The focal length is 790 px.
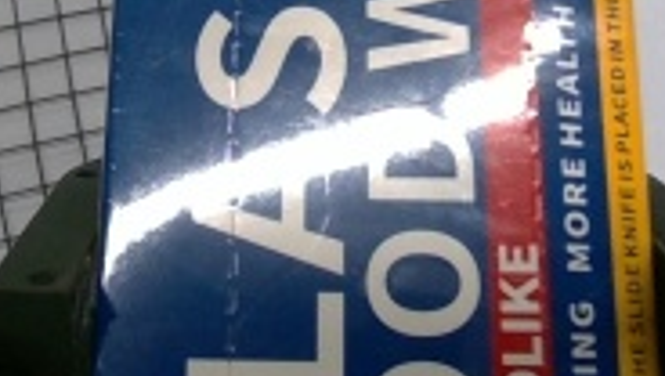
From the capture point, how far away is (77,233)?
0.081 m

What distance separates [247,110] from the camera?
80mm

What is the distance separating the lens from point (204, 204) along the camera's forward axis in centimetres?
7.7

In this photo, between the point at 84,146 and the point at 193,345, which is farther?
the point at 84,146

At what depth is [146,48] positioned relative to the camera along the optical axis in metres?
0.081

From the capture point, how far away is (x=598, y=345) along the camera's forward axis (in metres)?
0.076

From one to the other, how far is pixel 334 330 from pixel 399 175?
0.017 meters

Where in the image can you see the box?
(370,236)

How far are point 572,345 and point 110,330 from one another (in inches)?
1.74

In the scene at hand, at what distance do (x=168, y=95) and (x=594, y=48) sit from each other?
1.74 inches

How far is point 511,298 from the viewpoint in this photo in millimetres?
76

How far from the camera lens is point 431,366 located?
0.074 m

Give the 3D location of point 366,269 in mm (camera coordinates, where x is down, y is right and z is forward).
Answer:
(8, 3, 76)

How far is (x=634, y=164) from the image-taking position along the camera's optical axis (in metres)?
0.081

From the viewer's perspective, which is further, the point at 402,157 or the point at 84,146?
the point at 84,146

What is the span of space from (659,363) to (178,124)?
0.171 ft

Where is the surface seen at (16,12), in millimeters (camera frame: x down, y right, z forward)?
(-56, -102, 246)
